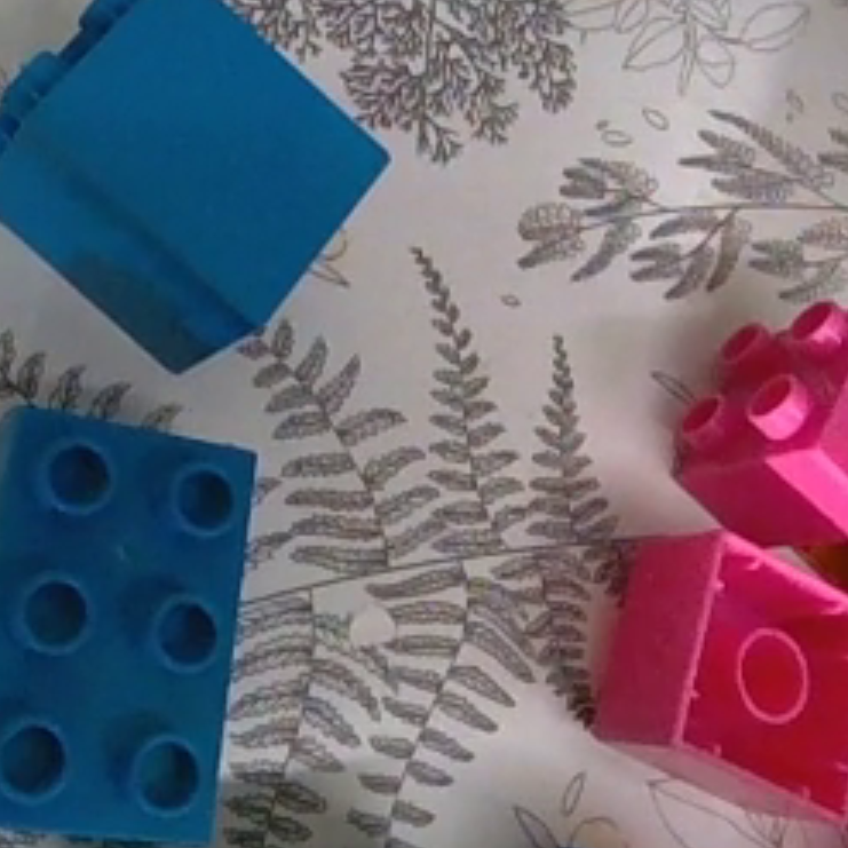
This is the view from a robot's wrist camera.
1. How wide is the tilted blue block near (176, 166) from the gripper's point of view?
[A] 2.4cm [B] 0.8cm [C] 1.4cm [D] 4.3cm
[D]
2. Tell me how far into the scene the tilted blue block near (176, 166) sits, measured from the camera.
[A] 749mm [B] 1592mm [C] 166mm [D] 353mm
[C]
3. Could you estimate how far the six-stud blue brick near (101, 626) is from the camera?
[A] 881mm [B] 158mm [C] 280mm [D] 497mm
[B]
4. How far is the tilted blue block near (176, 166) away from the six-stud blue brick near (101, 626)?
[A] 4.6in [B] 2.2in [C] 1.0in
[B]
